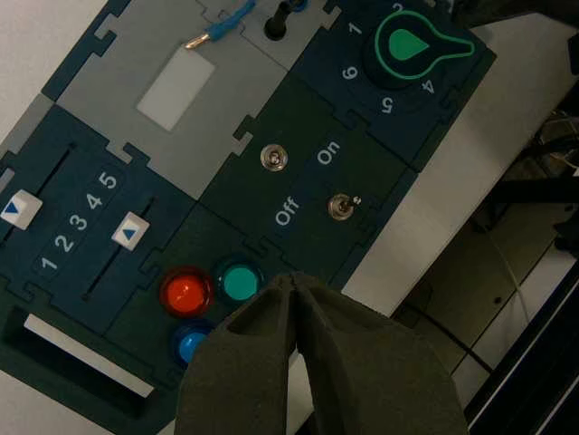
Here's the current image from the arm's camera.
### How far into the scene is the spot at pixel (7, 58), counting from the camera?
29.0 cm

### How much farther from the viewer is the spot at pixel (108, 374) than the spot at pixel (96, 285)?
4.3 cm

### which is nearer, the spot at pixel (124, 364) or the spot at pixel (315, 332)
the spot at pixel (315, 332)

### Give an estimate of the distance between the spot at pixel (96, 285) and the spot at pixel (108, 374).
8.5 cm

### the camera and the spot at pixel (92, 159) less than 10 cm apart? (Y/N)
N

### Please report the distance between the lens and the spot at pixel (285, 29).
24.2 cm

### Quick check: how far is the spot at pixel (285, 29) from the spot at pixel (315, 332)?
20.1 cm

